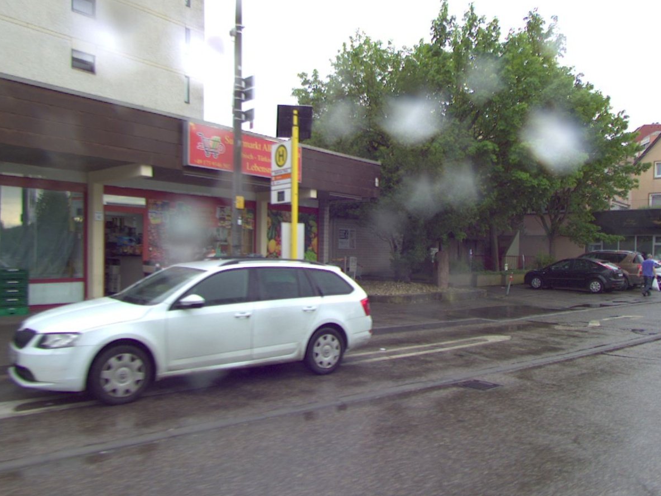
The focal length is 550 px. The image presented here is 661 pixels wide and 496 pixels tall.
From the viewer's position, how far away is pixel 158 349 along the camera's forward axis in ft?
19.2

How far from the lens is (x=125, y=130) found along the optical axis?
1071cm

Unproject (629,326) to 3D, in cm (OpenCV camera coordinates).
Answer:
(717, 182, 1325)

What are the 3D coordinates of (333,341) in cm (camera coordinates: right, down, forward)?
(5, 121, 736)

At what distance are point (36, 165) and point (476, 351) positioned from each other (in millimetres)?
9500

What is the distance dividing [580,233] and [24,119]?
3400cm

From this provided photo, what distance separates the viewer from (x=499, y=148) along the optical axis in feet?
81.5

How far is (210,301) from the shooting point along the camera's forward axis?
645 centimetres

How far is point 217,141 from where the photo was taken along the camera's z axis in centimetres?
1217

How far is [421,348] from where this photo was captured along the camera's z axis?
9228 mm

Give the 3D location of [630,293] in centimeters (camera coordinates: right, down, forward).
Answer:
(1252, 183, 2313)

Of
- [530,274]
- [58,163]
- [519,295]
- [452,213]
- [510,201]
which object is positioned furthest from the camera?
[530,274]

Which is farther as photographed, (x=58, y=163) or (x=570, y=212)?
(x=570, y=212)

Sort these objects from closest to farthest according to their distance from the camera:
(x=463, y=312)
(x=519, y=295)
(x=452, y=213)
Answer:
(x=463, y=312) < (x=452, y=213) < (x=519, y=295)

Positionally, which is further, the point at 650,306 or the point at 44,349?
the point at 650,306

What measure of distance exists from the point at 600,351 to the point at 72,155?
10.4 meters

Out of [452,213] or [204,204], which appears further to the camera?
[452,213]

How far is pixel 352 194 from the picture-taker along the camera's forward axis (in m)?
16.6

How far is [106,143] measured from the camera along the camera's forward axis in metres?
10.4

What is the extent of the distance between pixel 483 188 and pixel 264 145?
1109 centimetres

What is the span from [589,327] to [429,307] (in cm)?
405

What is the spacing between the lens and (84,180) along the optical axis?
40.6 ft

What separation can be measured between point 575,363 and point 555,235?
25154 millimetres
